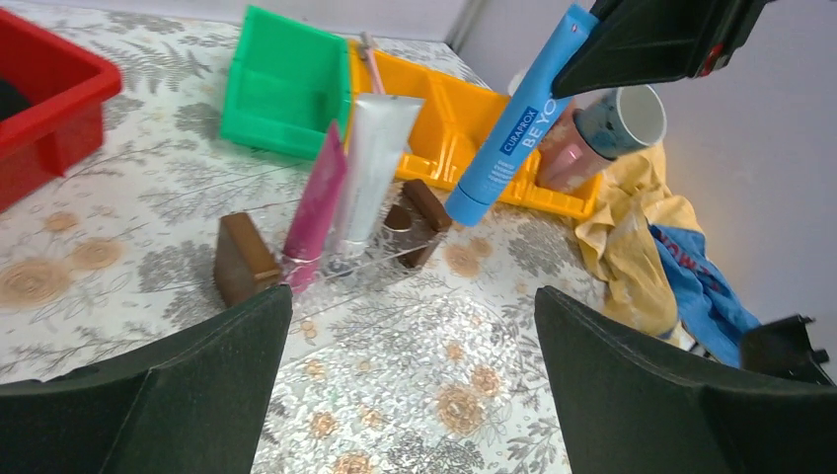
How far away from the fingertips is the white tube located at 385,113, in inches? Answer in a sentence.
Measured from the fingertips, the white tube located at 385,113 is 6.6in away.
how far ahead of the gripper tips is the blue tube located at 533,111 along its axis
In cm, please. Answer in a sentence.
Only counting the approach direction, the blue tube located at 533,111 is forward of the fingertip plane by 14.3cm.
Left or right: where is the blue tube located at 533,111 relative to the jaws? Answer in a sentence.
From the hand's current position, the blue tube located at 533,111 is to the right.
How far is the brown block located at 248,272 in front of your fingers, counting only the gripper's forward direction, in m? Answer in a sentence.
The approach-axis offset between the TCP and the brown block located at 248,272 is 0.081m.
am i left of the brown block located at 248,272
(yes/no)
No.
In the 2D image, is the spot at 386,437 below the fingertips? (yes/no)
Yes.
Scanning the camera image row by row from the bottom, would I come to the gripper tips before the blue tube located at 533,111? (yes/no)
Yes.
